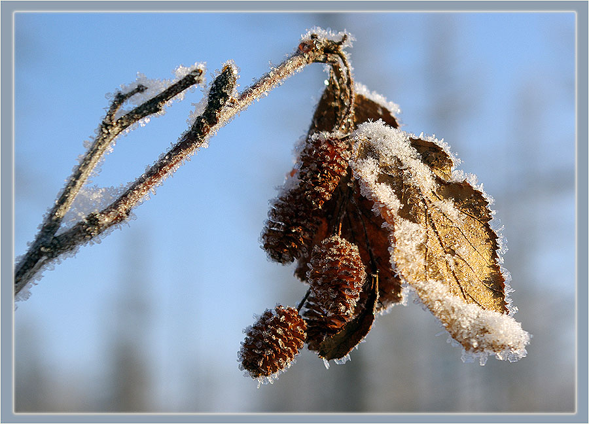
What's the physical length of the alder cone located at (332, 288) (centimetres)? 1.9
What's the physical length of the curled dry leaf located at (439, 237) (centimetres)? 4.4
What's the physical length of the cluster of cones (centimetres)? 4.0
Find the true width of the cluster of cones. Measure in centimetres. 1.7
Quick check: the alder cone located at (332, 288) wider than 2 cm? no
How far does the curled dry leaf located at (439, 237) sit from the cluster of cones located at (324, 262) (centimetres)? 1.9
